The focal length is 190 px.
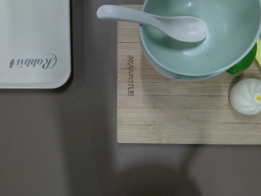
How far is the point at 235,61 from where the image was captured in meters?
0.202

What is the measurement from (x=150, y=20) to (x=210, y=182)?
302mm

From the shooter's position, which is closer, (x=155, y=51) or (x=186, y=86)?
(x=155, y=51)

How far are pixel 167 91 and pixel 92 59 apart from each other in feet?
0.479

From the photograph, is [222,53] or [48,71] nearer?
[222,53]

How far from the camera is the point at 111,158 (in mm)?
350

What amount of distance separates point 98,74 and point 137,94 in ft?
0.267

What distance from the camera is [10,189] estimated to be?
0.359 m

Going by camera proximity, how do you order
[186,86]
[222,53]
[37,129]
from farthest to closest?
[37,129], [186,86], [222,53]

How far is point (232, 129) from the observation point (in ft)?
1.093

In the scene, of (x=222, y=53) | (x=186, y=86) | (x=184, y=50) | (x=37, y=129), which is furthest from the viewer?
(x=37, y=129)

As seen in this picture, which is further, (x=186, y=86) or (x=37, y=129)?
(x=37, y=129)

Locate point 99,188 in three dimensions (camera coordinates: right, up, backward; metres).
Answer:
(-0.059, -0.171, -0.354)

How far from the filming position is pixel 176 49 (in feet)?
0.884

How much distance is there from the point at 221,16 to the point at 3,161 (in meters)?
0.441

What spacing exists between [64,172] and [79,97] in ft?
0.474

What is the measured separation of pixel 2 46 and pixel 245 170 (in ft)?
1.636

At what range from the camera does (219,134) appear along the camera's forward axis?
0.334 m

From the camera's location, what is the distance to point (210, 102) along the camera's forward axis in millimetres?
330

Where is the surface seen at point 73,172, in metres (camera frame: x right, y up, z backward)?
(-0.108, -0.141, -0.353)

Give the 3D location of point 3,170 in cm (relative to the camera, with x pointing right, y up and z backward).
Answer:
(-24.2, -13.9, -35.7)

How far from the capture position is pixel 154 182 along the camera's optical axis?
35.0 centimetres

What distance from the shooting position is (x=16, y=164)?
14.00 inches
